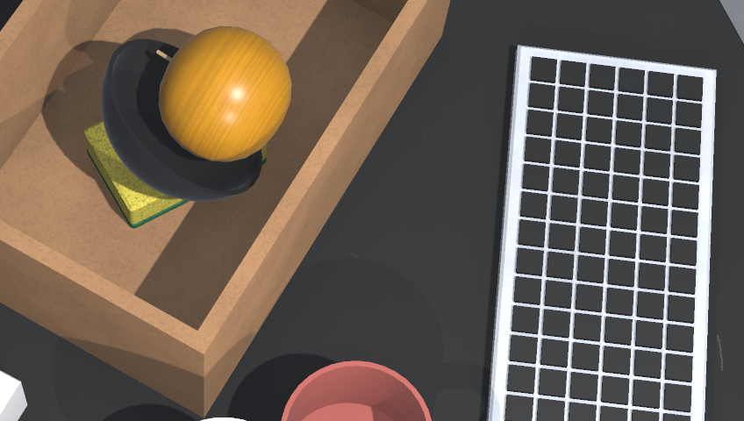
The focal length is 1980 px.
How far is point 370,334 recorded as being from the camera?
3.953 ft

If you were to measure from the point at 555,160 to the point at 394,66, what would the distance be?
0.445 feet

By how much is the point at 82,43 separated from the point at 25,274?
196 millimetres

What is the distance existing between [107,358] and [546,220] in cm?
28.3

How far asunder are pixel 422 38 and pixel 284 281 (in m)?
0.17

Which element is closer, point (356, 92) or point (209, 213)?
point (356, 92)

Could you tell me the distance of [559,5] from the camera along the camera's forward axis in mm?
1303

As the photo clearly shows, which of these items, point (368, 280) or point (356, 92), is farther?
point (368, 280)

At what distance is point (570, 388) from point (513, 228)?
0.11m

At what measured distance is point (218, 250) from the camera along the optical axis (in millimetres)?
1215

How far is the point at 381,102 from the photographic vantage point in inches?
46.97

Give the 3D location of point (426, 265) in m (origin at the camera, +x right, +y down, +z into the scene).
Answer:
(0.034, 0.034, 1.225)

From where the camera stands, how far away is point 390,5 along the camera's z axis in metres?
1.27

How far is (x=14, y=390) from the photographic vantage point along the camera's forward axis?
44.31 inches

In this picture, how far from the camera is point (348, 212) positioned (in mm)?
1235

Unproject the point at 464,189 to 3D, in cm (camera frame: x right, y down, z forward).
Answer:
(5.8, -1.3, 124.7)

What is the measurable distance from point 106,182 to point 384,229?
0.17m

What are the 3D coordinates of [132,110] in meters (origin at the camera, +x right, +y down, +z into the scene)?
(-0.144, -0.060, 1.188)

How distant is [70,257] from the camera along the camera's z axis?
1.21m

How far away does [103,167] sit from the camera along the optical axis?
1201 mm
